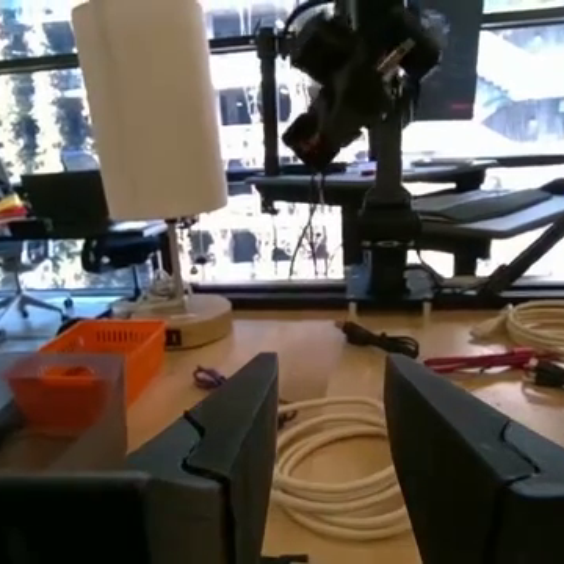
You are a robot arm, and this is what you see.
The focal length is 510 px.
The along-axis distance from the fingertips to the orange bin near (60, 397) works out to 304 mm.
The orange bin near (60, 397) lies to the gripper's left.
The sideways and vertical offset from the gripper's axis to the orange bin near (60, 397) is 215 mm to the left and 197 mm down.
